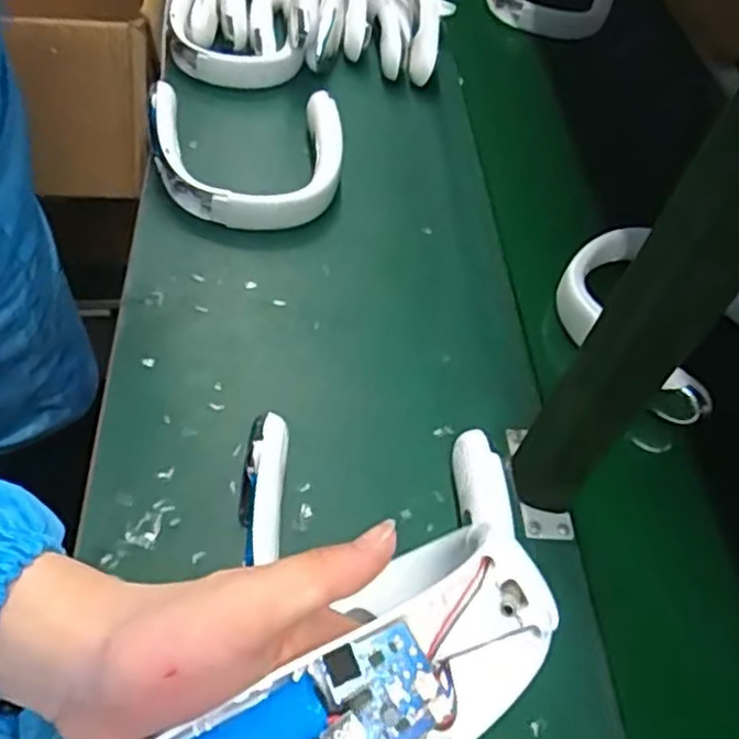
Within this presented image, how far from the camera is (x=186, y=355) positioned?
671 mm

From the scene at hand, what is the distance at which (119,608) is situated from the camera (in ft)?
0.776

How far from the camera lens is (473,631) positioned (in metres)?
0.272

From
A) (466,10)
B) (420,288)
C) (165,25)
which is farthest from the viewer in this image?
(466,10)

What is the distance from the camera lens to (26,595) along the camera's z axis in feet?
0.788

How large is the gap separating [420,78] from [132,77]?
37.3 centimetres

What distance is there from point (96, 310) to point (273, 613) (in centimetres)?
101.0

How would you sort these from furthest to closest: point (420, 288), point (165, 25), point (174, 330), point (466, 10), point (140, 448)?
1. point (466, 10)
2. point (165, 25)
3. point (420, 288)
4. point (174, 330)
5. point (140, 448)

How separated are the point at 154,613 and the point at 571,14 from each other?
1.125m

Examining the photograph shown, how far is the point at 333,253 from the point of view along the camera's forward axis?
0.784 metres

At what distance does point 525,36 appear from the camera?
1139 mm

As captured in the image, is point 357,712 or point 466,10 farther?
point 466,10

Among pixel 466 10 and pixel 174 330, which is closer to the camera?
pixel 174 330

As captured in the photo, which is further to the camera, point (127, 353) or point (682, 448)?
point (682, 448)

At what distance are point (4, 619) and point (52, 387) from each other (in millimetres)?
552

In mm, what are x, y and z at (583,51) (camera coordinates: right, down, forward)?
(318, -476, 1101)

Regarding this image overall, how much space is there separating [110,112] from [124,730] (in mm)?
795

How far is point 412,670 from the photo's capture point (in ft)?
0.821

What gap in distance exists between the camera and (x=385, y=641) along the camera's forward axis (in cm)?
25.1

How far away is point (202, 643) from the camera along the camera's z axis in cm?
22.3

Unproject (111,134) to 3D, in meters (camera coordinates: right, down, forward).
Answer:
(-0.313, -0.285, 0.875)

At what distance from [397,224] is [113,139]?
1.196ft

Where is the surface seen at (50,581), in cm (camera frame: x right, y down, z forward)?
(-10.4, 6.8, 24.5)
